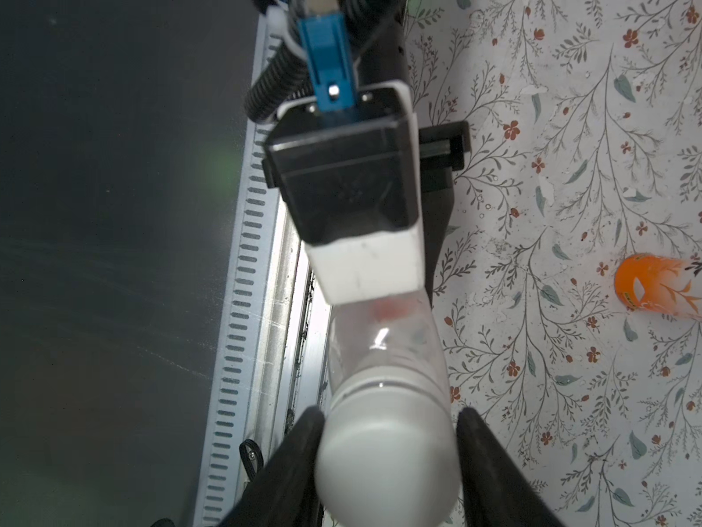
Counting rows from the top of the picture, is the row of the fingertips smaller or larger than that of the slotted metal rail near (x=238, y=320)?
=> larger
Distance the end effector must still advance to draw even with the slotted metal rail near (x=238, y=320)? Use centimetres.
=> 18.6 centimetres
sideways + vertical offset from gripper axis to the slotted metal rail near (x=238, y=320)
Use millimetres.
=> left by 162 millimetres, down by 105 millimetres
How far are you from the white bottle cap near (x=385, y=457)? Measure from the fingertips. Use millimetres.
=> 23 millimetres
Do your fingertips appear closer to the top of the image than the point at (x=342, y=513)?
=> yes
